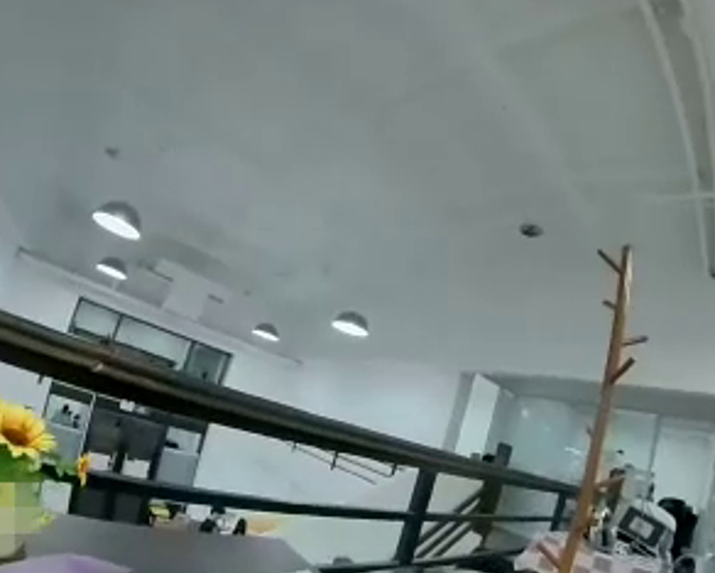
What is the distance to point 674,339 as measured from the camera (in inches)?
115.01

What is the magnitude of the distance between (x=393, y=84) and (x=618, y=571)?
139.57 inches

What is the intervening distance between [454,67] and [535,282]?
8.727 feet

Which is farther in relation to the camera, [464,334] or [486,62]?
[464,334]

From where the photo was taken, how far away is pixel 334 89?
3245mm

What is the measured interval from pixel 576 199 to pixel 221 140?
12.177 ft

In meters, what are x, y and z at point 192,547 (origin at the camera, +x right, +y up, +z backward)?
(-0.284, -0.396, -0.481)

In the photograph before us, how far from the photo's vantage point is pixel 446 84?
9.222 feet

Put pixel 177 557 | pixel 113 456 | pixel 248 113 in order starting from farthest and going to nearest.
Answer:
pixel 113 456, pixel 248 113, pixel 177 557

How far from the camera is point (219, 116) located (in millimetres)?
3837

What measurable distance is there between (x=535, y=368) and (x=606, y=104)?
276.4cm

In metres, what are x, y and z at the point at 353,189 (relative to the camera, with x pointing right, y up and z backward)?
(-0.052, 1.122, -4.439)

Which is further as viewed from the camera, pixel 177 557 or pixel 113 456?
pixel 113 456

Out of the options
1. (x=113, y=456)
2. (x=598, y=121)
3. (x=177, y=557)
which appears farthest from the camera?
(x=113, y=456)

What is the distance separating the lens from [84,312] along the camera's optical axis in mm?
5789

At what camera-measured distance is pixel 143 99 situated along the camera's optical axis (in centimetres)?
363.6

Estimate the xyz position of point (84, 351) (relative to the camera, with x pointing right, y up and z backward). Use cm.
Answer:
(-47.9, -8.6, -58.6)

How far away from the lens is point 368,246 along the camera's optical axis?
5.267 metres

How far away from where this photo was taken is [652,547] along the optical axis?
46.57 inches

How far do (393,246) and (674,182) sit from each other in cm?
335.5

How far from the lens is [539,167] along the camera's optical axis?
314.2cm

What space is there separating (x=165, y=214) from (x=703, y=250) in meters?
6.759

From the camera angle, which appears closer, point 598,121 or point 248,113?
point 598,121
